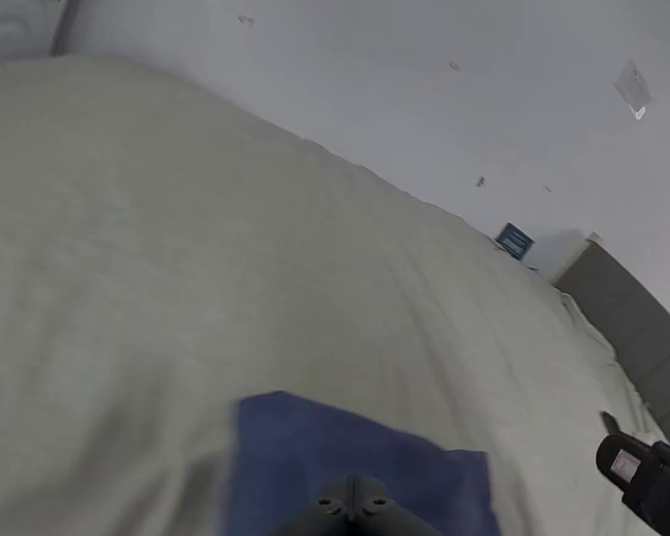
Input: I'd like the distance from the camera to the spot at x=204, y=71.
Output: Approximately 99.0 centimeters
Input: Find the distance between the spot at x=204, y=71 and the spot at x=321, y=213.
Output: Approximately 81.6 centimeters
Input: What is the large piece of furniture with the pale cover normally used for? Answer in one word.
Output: Sleeping
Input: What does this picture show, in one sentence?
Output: A dark blue cloth lies on a bed with a pale, wrinkled cover, next to a light wall with a few marks on it and a grey headboard at the right.
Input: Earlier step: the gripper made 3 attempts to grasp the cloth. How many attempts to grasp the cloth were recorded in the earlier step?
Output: The gripper made 3 attempts to grasp the cloth.
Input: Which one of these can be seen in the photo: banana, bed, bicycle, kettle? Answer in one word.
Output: Bed
